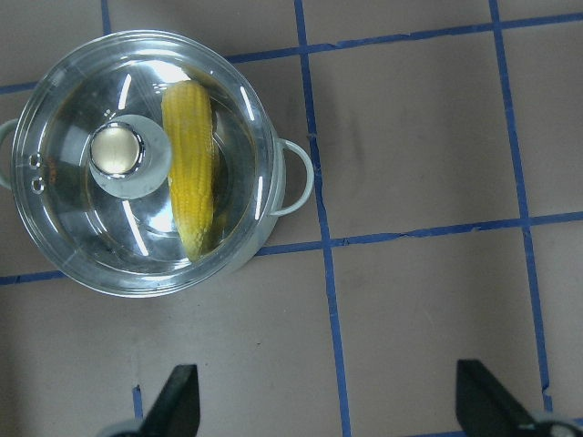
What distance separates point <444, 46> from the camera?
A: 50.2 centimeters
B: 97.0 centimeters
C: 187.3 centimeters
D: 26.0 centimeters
A: 50.2 centimeters

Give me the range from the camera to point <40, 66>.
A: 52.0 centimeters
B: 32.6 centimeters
A: 52.0 centimeters

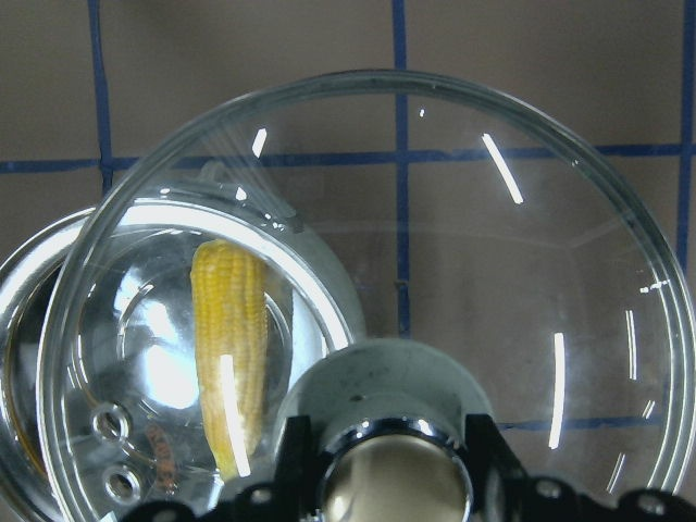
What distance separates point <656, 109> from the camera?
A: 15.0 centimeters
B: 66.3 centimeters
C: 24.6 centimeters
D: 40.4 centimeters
D: 40.4 centimeters

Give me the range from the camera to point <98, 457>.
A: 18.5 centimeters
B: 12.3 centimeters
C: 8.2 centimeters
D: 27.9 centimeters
A: 18.5 centimeters

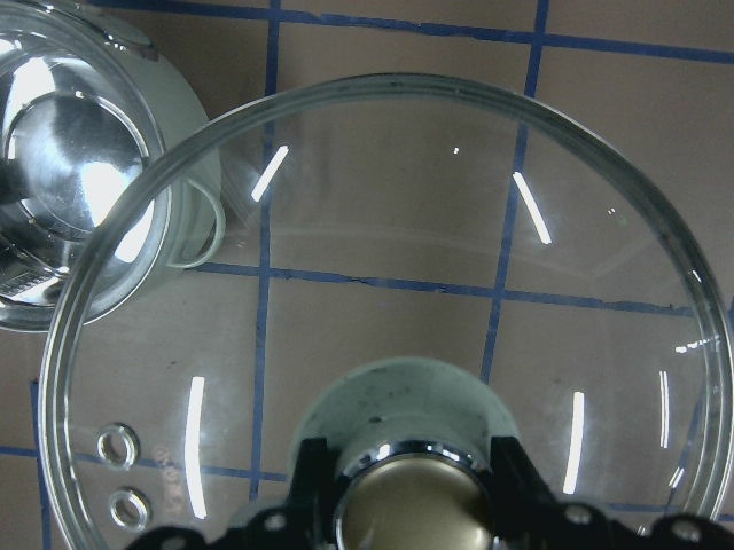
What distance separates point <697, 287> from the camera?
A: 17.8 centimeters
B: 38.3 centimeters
A: 17.8 centimeters

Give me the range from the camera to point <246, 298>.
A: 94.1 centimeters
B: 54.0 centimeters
B: 54.0 centimeters

